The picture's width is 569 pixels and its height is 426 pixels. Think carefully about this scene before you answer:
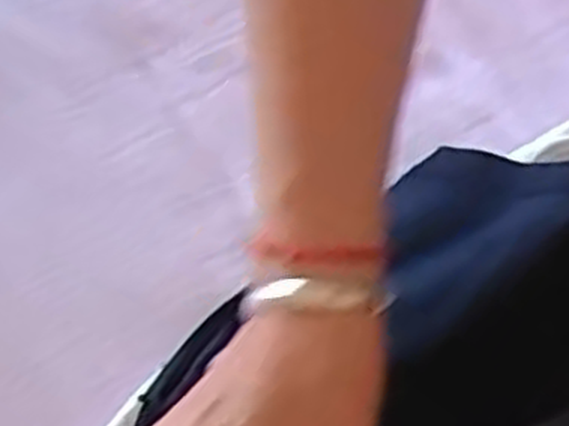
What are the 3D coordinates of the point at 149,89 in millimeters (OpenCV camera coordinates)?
(-74, -68, 543)

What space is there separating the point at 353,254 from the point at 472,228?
0.376 feet

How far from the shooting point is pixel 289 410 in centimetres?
28.6

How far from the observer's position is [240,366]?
1.007 ft

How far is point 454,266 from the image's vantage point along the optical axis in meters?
0.40

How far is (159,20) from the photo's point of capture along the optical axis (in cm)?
57.3

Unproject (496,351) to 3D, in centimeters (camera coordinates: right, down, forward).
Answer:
(8.4, 5.5, 39.1)

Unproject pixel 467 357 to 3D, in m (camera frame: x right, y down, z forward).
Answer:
(0.072, 0.057, 0.387)

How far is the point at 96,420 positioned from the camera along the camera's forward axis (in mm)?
441

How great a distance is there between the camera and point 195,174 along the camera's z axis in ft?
1.66

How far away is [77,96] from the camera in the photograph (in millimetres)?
544

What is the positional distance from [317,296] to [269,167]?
43mm

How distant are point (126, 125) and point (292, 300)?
25.0 cm

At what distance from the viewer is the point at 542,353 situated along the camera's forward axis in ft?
1.30

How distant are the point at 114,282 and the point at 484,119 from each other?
0.658 feet

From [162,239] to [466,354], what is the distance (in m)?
0.17

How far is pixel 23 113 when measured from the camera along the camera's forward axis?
1.761 feet

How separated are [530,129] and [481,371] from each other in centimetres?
15.3
